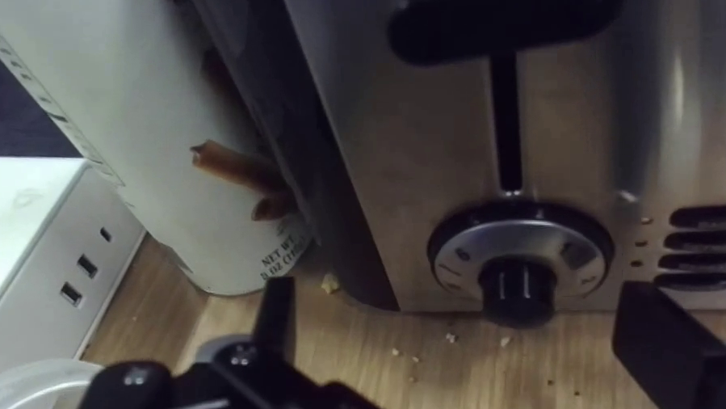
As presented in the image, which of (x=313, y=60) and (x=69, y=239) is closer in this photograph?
(x=313, y=60)

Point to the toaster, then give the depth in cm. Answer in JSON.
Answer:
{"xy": [568, 120], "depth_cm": 13.5}

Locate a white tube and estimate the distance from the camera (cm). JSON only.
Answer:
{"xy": [132, 111], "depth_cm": 17.2}

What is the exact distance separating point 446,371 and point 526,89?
0.379 ft

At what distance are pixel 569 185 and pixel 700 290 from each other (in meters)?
0.063

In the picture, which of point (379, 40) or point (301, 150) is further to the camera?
point (301, 150)

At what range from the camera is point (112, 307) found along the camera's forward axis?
0.844ft

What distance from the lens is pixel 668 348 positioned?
5.33 inches

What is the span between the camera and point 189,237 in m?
0.217

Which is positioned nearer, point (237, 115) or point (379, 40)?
point (379, 40)

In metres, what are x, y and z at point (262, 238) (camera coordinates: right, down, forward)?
(-0.039, 0.013, 0.229)

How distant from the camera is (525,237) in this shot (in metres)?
0.157

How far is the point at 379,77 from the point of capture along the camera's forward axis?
131 mm

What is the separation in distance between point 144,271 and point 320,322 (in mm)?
90

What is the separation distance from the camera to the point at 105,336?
0.248m

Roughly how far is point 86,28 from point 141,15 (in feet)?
0.047

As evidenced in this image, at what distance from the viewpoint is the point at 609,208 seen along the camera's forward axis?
15.7cm

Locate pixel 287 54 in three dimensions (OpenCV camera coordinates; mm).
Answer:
(-17, -34, 135)

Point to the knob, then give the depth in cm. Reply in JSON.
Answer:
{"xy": [519, 293], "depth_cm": 16.1}

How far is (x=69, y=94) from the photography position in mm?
166
